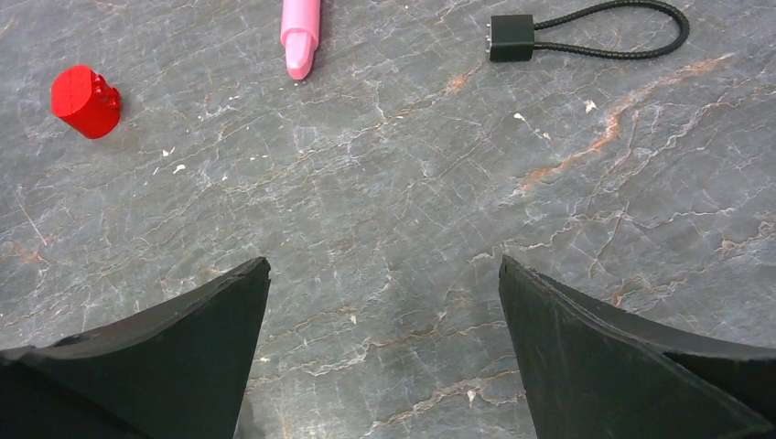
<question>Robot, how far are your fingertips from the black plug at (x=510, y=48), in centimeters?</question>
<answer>I'd put it at 21.8 centimeters.</answer>
